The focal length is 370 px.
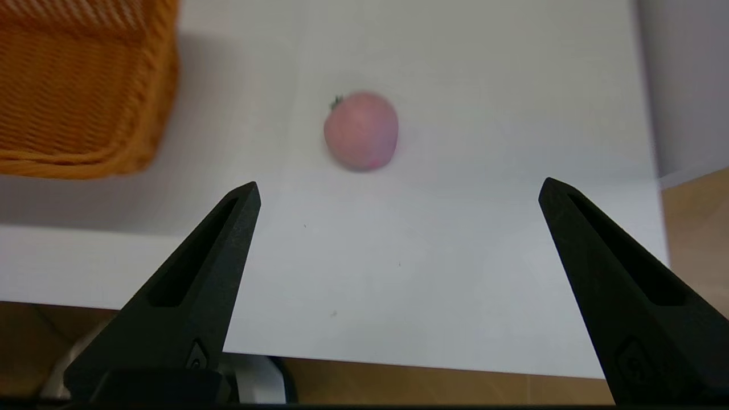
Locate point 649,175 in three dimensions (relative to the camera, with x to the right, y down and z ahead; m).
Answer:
(0.264, -0.030, 0.338)

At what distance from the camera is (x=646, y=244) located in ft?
1.047

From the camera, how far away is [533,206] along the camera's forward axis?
31.9 centimetres

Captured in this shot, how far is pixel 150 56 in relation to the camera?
0.248 m

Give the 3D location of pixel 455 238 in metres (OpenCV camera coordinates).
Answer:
(0.076, 0.026, 0.306)

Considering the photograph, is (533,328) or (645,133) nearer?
(533,328)

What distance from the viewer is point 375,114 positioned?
0.931 feet

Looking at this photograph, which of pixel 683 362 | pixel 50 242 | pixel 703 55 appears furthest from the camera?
pixel 703 55

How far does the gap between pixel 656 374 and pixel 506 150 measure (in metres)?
0.281

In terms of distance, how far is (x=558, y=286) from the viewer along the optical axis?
30.4 cm

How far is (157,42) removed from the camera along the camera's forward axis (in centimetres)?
25.1

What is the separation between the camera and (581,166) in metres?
0.333

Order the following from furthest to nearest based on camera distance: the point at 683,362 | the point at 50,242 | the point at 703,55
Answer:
1. the point at 703,55
2. the point at 50,242
3. the point at 683,362

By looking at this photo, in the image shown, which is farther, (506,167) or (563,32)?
(563,32)

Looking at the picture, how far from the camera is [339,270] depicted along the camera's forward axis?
11.46 inches

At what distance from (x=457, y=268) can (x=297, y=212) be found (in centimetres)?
13.8

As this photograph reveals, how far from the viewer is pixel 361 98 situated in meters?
0.290

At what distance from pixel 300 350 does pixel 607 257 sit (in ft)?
0.768

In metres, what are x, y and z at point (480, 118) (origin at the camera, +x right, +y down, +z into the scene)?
(0.106, -0.082, 0.337)

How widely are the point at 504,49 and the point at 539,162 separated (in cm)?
11.9

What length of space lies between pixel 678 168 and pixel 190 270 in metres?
0.411

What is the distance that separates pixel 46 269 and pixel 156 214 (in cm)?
8.6

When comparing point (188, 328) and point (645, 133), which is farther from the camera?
point (645, 133)
